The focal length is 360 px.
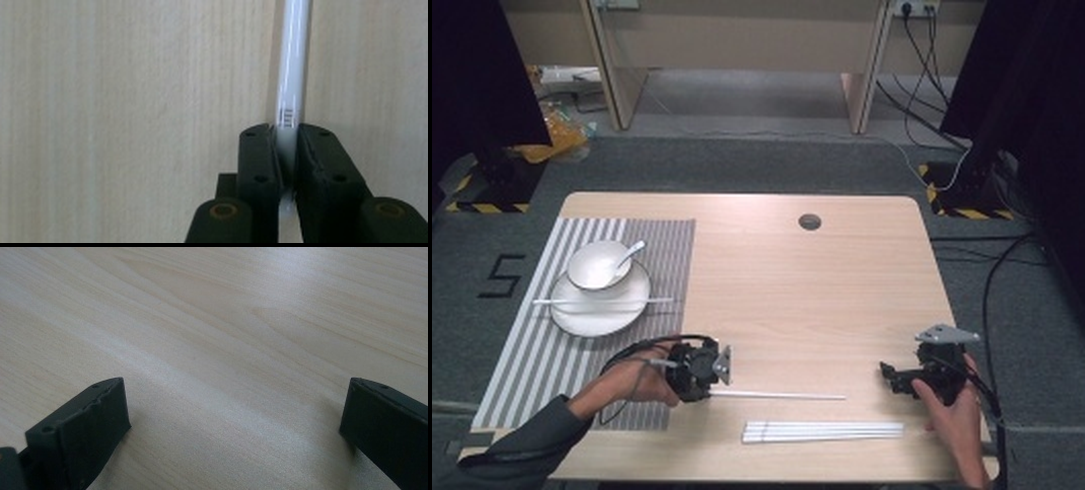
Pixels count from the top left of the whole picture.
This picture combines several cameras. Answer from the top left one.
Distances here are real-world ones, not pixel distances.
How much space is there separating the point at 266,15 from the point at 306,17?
0.039ft

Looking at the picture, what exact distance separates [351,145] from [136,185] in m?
0.070

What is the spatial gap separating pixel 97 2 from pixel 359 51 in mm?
82

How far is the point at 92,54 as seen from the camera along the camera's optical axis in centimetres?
11.9

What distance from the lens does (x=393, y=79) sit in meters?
0.101

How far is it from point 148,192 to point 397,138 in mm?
81

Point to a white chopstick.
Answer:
[295, 25]

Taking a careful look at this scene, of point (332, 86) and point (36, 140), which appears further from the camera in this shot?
point (36, 140)

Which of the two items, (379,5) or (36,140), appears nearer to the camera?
(379,5)

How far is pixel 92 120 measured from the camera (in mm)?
121

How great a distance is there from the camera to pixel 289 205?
9.4cm

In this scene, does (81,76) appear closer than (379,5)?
No

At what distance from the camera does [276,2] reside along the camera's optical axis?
0.348ft

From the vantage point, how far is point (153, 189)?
0.390 feet

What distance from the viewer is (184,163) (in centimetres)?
11.6

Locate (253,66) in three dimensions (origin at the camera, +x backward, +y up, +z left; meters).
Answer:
(-0.109, 0.017, -0.012)

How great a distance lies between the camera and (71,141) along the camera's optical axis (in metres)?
0.123

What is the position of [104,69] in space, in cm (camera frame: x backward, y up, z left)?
(-11.9, 1.6, 3.4)
